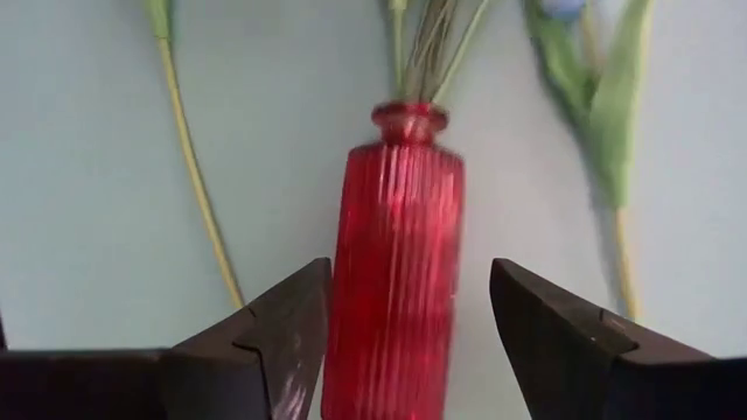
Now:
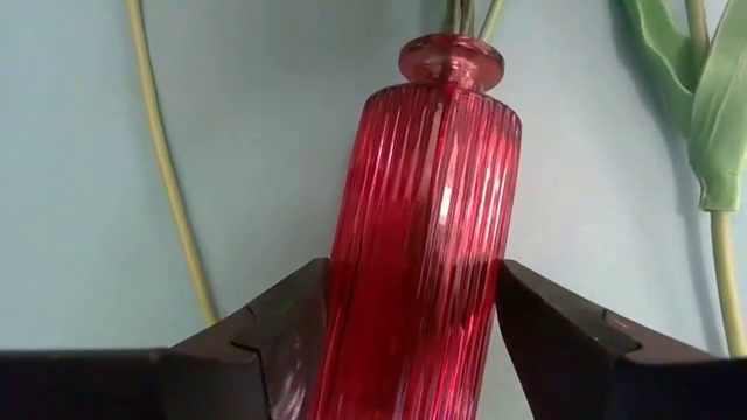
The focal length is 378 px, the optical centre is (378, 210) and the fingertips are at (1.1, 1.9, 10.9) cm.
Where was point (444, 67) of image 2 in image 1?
[402, 127]
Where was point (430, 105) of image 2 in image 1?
[393, 158]
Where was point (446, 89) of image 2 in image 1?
[404, 145]
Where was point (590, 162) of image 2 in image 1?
[524, 175]
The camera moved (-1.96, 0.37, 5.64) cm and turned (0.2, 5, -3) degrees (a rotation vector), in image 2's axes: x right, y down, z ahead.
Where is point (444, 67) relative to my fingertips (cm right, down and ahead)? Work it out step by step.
Match in image 1: (402, 127)
Lens distortion: small
Corrected for the turn = (402, 127) rotated by (-0.2, -5, 3) degrees = (373, 129)
Shift in x = 373 − 444 = -71 px
Pixels from centre = 373 − 378 = -5 px
Depth = (focal length × move right − pixels from centre × move ahead) ÷ shift = (378 × (-1.96) − (-5) × 5.64) ÷ (-71) = (-740.88 − (-28.2)) ÷ (-71) = -712.68 ÷ (-71) = 10.0 cm
Right of the camera = (x − centre x) × depth ÷ focal length = (444 − 378) × 10.0 ÷ 378 = 1.7 cm
Down from the camera = (y − centre y) × depth ÷ focal length = (67 − 210) × 10.0 ÷ 378 = -3.8 cm
Offset = (right, down, depth) − fingertips = (1.7, -3.8, 10.0) − (1.1, 1.9, 10.9) = (0.6, -5.7, -0.9) cm
Would the fingertips close on that exact spot? no
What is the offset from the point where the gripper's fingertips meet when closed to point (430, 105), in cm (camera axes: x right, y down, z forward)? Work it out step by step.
Match in image 1: (393, 158)
Lens distortion: small
Corrected for the turn = (393, 158) rotated by (-0.2, -5, 3) degrees = (363, 159)
Shift in x = 363 − 430 = -67 px
Pixels from centre = 363 − 378 = -15 px
Depth = (focal length × move right − pixels from centre × move ahead) ÷ shift = (378 × (-1.96) − (-15) × 5.64) ÷ (-67) = (-740.88 − (-84.6)) ÷ (-67) = -656.28 ÷ (-67) = 9.8 cm
Right of the camera = (x − centre x) × depth ÷ focal length = (430 − 378) × 9.8 ÷ 378 = 1.3 cm
Down from the camera = (y − centre y) × depth ÷ focal length = (105 − 210) × 9.8 ÷ 378 = -2.7 cm
Offset = (right, down, depth) − fingertips = (1.3, -2.7, 9.8) − (1.1, 1.9, 10.9) = (0.2, -4.6, -1.1) cm
Would the fingertips close on that exact spot? no
